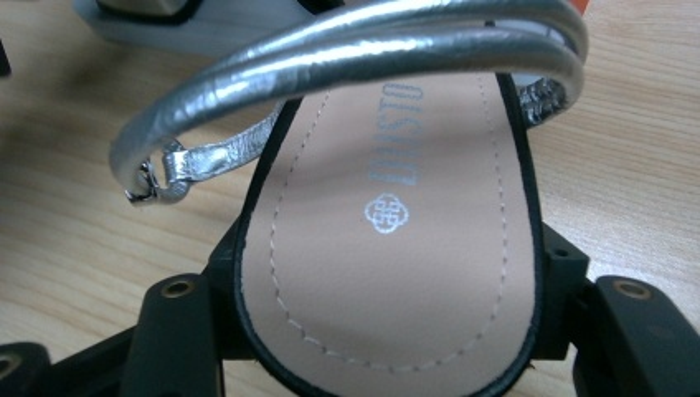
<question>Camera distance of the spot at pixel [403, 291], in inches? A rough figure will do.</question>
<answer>About 2in from the camera.</answer>
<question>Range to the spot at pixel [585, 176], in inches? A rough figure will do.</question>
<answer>Depth: 5in.</answer>
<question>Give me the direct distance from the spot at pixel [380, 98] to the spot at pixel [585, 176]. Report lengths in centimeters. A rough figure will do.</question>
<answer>Roughly 10cm.</answer>
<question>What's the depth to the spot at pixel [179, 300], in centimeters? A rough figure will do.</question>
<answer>7cm.</answer>
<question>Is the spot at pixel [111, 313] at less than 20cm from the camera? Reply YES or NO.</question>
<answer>YES</answer>
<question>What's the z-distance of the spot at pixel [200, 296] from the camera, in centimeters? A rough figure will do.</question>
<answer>Its depth is about 7cm.</answer>
